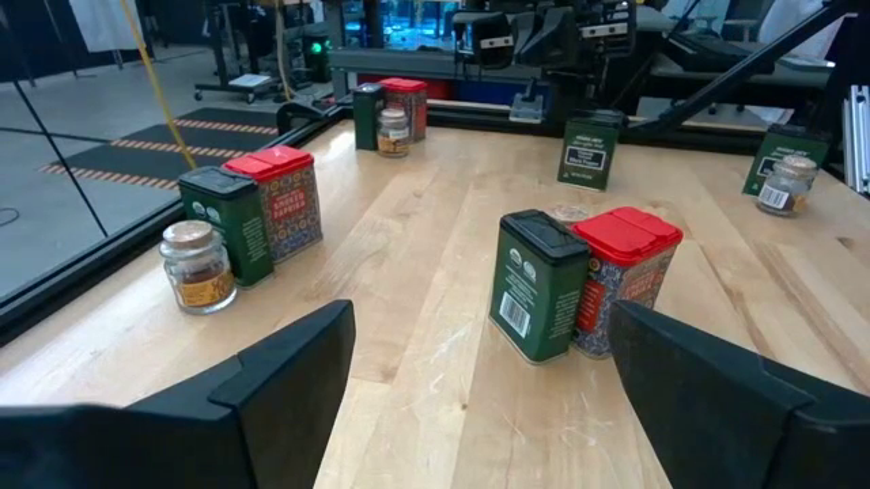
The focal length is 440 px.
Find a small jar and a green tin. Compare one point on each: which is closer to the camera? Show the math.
Small jar: at (192, 246), depth ≈ 29.4 cm
Green tin: at (541, 258), depth ≈ 25.1 cm
Depths: 25.1 < 29.4
Closer to the camera: green tin
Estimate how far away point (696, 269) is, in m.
0.38
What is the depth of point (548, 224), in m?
0.27
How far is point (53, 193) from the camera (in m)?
2.38
